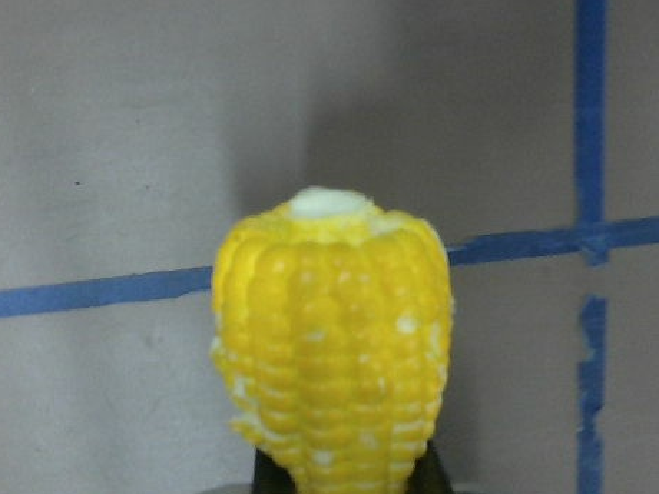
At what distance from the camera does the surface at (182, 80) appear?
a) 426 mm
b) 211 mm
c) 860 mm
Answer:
b
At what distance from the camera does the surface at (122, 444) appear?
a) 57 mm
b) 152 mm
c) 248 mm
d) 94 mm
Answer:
c
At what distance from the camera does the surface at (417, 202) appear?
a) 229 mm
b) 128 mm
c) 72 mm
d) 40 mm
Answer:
a
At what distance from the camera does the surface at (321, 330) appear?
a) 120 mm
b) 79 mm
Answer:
a
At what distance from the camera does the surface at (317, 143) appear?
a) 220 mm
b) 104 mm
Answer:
a
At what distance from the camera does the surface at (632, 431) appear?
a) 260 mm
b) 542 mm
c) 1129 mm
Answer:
a
